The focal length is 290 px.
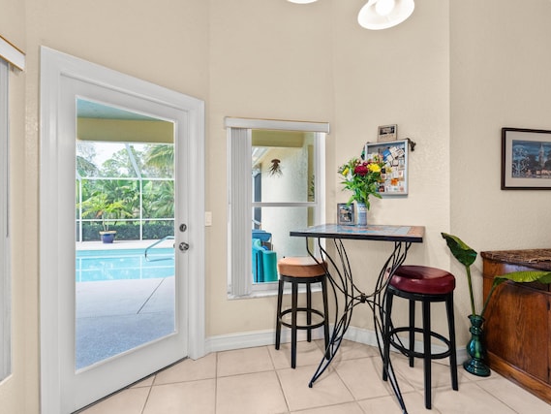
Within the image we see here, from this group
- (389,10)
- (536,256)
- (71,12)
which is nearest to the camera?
(389,10)

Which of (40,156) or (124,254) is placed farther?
(124,254)

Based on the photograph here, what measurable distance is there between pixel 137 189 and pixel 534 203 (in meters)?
3.22

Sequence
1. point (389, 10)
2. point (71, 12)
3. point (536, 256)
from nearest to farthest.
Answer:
1. point (389, 10)
2. point (71, 12)
3. point (536, 256)

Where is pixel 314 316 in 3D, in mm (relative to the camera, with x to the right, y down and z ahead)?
(375, 1066, 2800)

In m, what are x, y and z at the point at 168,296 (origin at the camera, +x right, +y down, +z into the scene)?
(-0.87, 0.72, 2.33)

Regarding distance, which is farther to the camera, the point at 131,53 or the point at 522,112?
the point at 522,112

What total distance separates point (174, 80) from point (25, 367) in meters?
2.10

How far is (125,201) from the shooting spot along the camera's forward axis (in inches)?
82.3

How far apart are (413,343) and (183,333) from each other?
1902 millimetres

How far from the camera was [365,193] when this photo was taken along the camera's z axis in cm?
243

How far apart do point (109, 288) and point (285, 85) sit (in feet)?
7.36

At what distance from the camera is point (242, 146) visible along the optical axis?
2652mm

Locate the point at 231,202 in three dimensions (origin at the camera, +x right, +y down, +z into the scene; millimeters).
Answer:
(-406, -44, 2663)

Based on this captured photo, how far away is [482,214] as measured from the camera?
234 cm

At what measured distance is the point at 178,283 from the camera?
2367mm

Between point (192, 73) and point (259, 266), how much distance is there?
184cm

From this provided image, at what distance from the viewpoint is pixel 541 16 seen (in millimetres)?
2425

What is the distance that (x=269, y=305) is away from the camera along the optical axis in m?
2.72

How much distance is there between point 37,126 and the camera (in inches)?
63.9

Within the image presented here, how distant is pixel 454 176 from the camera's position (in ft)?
7.51

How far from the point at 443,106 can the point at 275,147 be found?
4.81 feet
